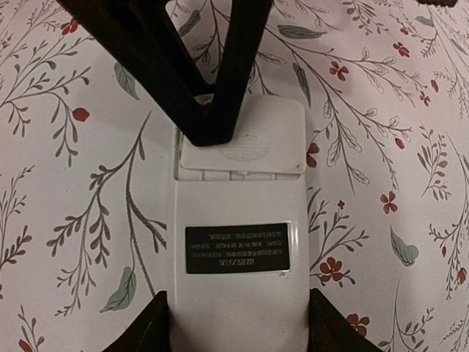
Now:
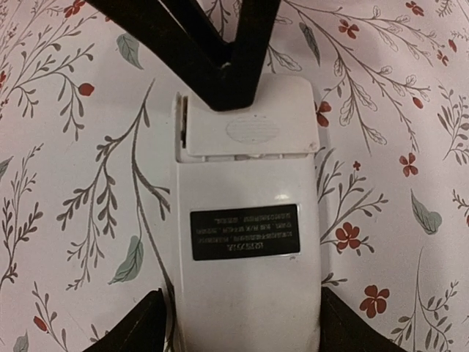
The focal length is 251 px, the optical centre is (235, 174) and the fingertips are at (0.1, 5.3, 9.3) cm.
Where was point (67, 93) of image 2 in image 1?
[60, 116]
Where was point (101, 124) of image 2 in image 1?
[95, 152]
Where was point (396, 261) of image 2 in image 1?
[375, 291]
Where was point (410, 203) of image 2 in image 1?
[389, 238]
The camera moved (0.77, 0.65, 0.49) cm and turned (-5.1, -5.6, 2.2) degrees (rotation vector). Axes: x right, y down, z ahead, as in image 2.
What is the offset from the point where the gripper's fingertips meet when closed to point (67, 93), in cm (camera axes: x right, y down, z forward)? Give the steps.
In image 1: (60, 116)
Lens distortion: too large to triangulate
Depth ≈ 11.3 cm
Right of the camera ≈ -9.4 cm
Down from the camera ≈ -4.5 cm
Offset = (right, down, depth) - fingertips = (-9.4, -4.5, 11.3) - (0.1, 5.3, 9.3) = (-9.5, -9.8, 2.0) cm
Between the fingers? no
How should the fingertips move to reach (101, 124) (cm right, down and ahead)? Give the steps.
In image 1: (95, 152)
Lens distortion: significant, but it mostly cancels in the depth
Without the rotation = (95, 152) rotated by (5.1, 5.6, -2.2) degrees = (123, 136)
Disparity in x = 123 - 101 = 22 px
Pixels from centre = 123 - 235 = -112 px
Depth = (focal length · move right - pixels from centre · move ahead) / disparity = (251 · 0.77 - (-112) · 0.49) / 22 = (193.27 - (-54.88)) / 22 = 248.15 / 22 = 11.3 cm
Right of the camera ≈ -6.8 cm
Down from the camera ≈ -2.6 cm
Offset = (right, down, depth) - fingertips = (-6.8, -2.6, 11.3) - (0.1, 5.3, 9.3) = (-6.9, -7.9, 2.0) cm
Between the fingers? no
